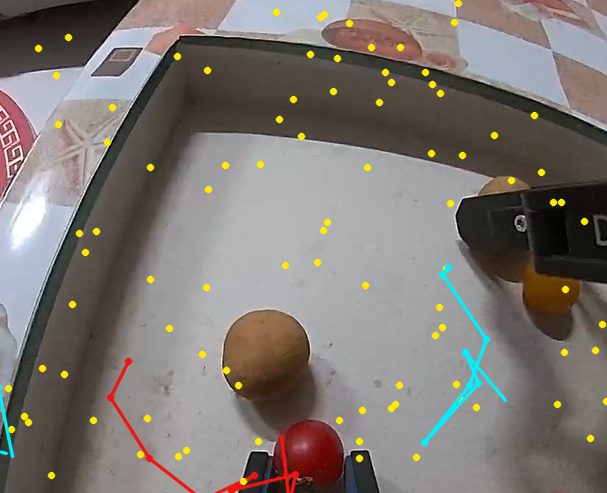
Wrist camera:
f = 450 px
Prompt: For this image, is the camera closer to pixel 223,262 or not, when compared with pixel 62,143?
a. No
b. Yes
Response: b.

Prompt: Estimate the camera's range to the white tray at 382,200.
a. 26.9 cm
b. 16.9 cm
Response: b.

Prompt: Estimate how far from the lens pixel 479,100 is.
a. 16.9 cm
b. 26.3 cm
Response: a.

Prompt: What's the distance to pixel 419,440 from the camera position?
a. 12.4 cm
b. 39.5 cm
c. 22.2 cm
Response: a.

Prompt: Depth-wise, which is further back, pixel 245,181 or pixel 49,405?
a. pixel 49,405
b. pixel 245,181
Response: b.

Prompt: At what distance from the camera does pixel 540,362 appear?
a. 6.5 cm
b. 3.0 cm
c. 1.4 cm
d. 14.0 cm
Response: d.

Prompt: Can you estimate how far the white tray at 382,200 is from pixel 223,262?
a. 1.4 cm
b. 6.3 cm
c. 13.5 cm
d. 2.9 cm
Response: b.

